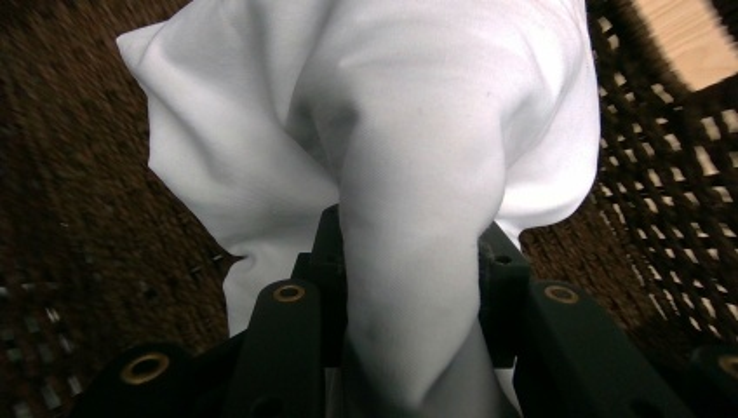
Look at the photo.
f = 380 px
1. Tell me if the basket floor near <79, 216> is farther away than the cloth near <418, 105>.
Yes
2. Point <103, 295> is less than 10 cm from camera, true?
No
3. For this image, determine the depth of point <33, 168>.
18.9 cm
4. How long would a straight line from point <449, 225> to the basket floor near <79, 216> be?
20.3 cm
